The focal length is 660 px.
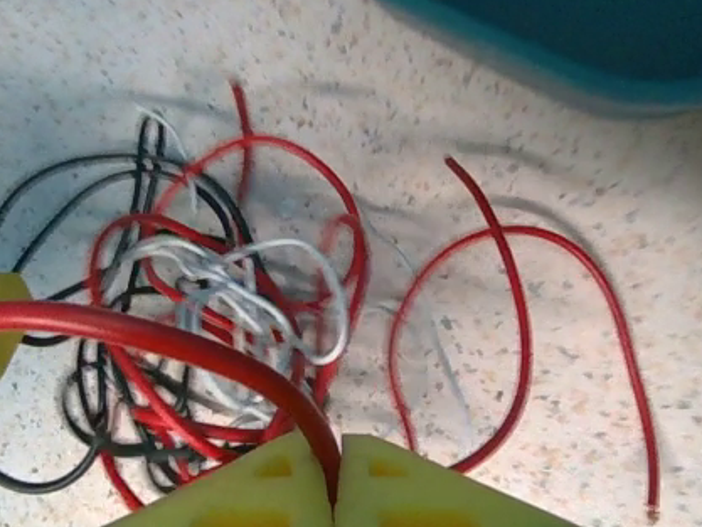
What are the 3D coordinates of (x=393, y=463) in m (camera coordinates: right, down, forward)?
(0.005, 0.025, 0.083)

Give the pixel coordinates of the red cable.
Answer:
[86, 319]

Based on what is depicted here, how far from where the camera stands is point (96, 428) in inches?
10.28

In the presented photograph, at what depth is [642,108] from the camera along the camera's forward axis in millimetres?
159

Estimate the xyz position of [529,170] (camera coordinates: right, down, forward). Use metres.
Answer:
(0.061, -0.032, 0.226)

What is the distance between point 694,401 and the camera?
0.689ft

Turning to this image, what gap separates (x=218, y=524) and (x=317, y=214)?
17.8 centimetres

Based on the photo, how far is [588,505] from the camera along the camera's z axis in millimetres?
216

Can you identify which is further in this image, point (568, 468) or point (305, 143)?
point (305, 143)

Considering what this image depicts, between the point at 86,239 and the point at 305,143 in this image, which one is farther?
the point at 86,239

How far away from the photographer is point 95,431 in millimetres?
261

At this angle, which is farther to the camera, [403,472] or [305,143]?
[305,143]

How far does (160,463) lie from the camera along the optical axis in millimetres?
252

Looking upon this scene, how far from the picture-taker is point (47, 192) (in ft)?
0.91

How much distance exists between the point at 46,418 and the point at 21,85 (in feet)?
0.48

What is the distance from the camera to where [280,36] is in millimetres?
252

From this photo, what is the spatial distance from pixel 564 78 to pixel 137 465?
0.683 feet

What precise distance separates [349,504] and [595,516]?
172 millimetres
